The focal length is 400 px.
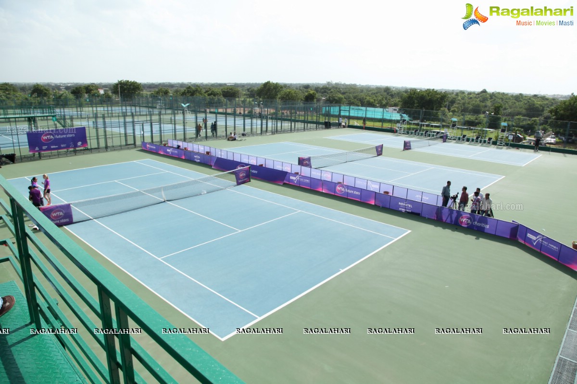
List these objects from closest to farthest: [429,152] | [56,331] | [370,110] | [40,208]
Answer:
[56,331] < [40,208] < [429,152] < [370,110]

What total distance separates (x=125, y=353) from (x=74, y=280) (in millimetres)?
666

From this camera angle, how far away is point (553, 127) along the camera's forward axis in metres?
51.7

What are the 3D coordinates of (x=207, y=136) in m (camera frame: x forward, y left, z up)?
(47.66, 9.56, 6.56)

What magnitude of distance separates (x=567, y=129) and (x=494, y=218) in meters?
37.7

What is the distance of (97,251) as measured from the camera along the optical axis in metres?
16.7

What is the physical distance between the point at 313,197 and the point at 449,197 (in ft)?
26.3

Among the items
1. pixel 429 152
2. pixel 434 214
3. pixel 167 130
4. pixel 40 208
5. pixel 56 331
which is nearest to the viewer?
pixel 56 331

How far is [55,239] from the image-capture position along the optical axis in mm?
2229

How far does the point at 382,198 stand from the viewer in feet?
77.9

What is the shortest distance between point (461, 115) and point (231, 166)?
148 feet

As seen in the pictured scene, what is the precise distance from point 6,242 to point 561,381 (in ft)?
40.3

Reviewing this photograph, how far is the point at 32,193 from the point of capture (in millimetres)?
18641

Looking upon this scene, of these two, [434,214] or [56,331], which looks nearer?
[56,331]

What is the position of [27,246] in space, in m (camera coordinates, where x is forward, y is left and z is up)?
(3.17, 2.05, -0.43)

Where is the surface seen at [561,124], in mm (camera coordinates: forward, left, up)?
(52500, -35549, 8786)

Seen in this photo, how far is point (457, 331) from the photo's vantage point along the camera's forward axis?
40.1 feet

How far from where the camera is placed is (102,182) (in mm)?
27438

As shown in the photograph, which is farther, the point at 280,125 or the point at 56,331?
the point at 280,125

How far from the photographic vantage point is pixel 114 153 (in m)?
37.5

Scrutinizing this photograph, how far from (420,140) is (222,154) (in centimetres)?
2694

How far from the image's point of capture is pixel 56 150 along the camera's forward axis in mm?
35688

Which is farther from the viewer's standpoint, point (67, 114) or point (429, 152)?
point (67, 114)
